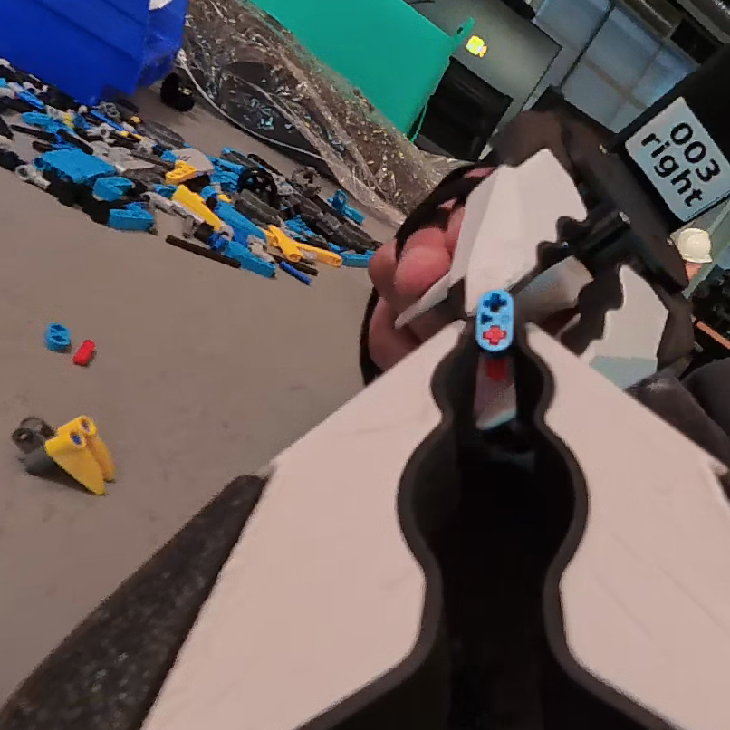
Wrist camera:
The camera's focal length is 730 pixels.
How far does the spot at pixel <714, 653> lie from the point of view of this shot?
A: 0.034m B: 0.065m
B
What's the distance from my viewpoint to the small blue brick seen at <494, 319>?
A: 0.135m B: 0.065m
A
How far from the small blue brick seen at <494, 319> is the spot at pixel <642, 273>?
A: 0.241m B: 0.121m C: 0.061m D: 0.481m
B
Is the spot at pixel <645, 217> further away from the camera than the spot at pixel <144, 147>?
A: Yes B: No
B
depth from camera for the spot at pixel <106, 686>
A: 0.296m B: 0.147m C: 0.073m D: 0.597m
C
From this vantage point, how far off is the spot at pixel <642, 273>?
A: 0.344m B: 0.231m C: 0.105m D: 0.156m
B
